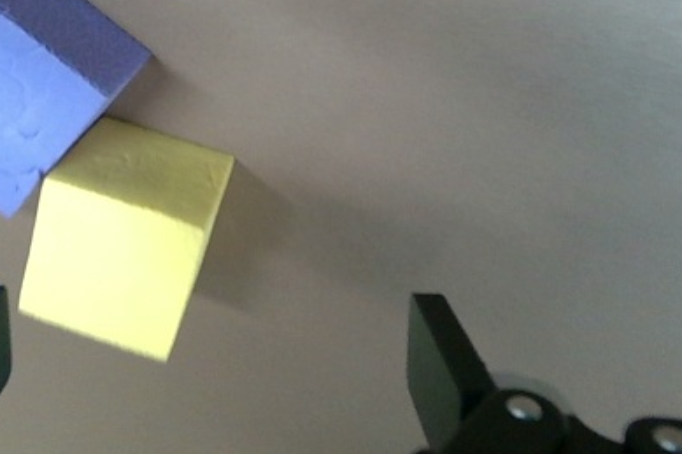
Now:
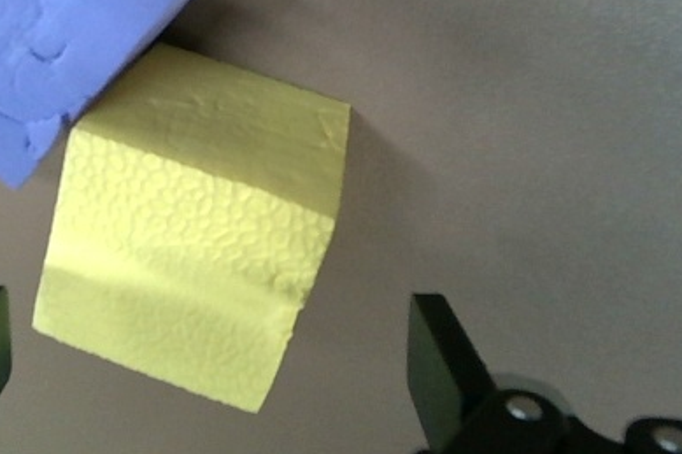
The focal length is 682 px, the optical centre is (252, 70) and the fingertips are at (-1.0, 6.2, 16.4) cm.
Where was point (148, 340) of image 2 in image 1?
[93, 315]
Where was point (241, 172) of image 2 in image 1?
[149, 204]
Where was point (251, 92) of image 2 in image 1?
[164, 150]
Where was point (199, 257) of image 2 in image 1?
[124, 259]
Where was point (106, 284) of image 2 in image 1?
[65, 280]
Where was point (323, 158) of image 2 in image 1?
[206, 193]
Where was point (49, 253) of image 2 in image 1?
[30, 260]
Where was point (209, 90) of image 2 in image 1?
[135, 150]
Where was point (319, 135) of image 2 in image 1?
[206, 178]
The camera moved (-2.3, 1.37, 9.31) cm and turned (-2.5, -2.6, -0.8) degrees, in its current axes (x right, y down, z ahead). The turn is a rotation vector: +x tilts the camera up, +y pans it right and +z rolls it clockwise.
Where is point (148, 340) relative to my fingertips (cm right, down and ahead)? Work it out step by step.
In image 1: (93, 315)
Lens distortion: small
Without the rotation = (93, 315) rotated by (2.5, 2.6, 0.8) degrees = (124, 278)
Shift in y = 278 - 340 = -62 px
Pixels from centre = 278 - 70 = 208 px
Depth = (focal length * move down - pixels from centre * move ahead) / shift = (682 * 1.37 - 208 * 9.31) / (-62) = (934.34 - 1936.48) / (-62) = -1002.14 / (-62) = 16.2 cm
Right of the camera = (x - centre x) * depth / focal length = (148 - 252) * 16.2 / 682 = -2.5 cm
Down from the camera = (y - centre y) * depth / focal length = (340 - 70) * 16.2 / 682 = 6.4 cm
Offset = (right, down, depth) - fingertips = (-2.5, 6.4, 16.2) - (-1.0, 6.2, 16.4) = (-1.5, 0.2, -0.2) cm
Between the fingers? yes
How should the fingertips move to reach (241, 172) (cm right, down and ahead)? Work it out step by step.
In image 1: (149, 204)
Lens distortion: small
Without the rotation = (149, 204) rotated by (2.5, 2.6, 0.8) degrees = (179, 171)
Shift in x = 179 - 241 = -62 px
Pixels from centre = 179 - 252 = -73 px
Depth = (focal length * move right - pixels from centre * move ahead) / shift = (682 * (-2.3) - (-73) * 9.31) / (-62) = (-1568.6 - (-679.63)) / (-62) = -888.97 / (-62) = 14.3 cm
Right of the camera = (x - centre x) * depth / focal length = (241 - 252) * 14.3 / 682 = -0.2 cm
Down from the camera = (y - centre y) * depth / focal length = (172 - 70) * 14.3 / 682 = 2.1 cm
Offset = (right, down, depth) - fingertips = (-0.2, 2.1, 14.3) - (-1.0, 6.2, 16.4) = (0.8, -4.1, -2.1) cm
Between the fingers? no
